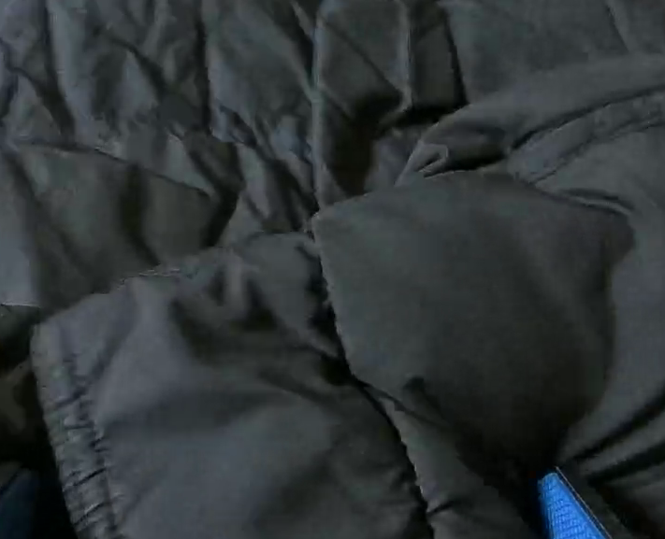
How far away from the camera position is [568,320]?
9.9cm

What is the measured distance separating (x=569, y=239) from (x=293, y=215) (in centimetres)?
9.0

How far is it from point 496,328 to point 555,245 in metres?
0.019

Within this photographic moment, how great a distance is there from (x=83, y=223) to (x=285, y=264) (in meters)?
0.071

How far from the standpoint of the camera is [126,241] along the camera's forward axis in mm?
149

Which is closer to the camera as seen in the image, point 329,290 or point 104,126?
point 329,290

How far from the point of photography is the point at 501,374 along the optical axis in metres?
0.102

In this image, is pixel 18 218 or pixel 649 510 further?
pixel 18 218

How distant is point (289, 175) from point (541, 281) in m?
0.101

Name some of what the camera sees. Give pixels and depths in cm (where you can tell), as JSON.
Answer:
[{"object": "black puffer jacket", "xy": [180, 244]}, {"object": "folded-over sleeve", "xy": [461, 272], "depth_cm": 10.2}]

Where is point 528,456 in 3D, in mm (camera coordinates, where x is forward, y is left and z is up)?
(107, -40, -37)

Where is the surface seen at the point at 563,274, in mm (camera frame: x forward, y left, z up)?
(99, -42, 0)

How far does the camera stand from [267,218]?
0.168 meters

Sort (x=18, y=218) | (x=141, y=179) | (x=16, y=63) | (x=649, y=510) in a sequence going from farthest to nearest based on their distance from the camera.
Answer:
(x=16, y=63) → (x=141, y=179) → (x=18, y=218) → (x=649, y=510)

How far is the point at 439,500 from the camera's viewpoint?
0.310ft

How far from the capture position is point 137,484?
92mm

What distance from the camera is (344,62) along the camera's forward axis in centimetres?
20.3

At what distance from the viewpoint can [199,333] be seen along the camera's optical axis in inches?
4.19
